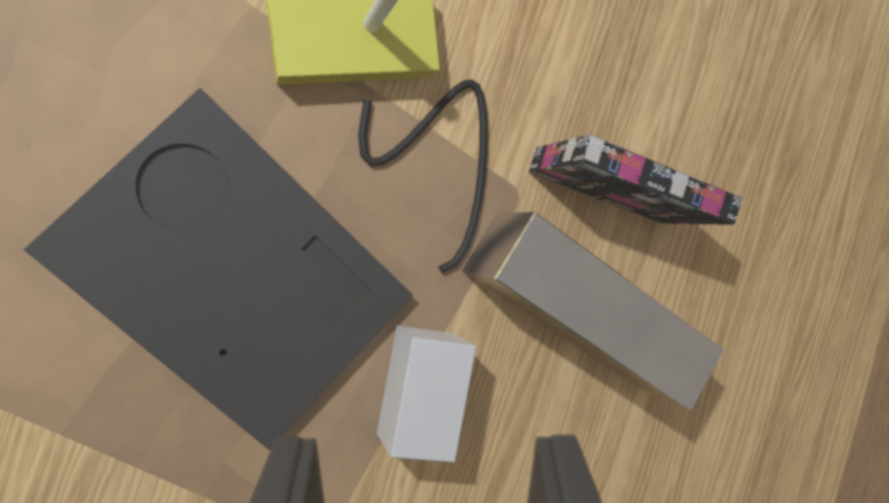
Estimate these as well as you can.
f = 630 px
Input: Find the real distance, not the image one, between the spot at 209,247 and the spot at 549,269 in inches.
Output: 8.6 inches.
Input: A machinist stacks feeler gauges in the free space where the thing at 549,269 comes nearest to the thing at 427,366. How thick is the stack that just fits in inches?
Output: 1.6 inches.
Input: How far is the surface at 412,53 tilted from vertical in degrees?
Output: 90 deg.
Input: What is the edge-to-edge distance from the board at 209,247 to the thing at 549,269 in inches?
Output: 1.7 inches.
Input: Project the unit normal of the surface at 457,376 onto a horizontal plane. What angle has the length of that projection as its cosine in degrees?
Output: 90 deg.
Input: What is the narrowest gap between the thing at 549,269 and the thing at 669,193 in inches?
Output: 1.5 inches.
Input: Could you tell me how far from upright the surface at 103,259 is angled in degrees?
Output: 90 deg.
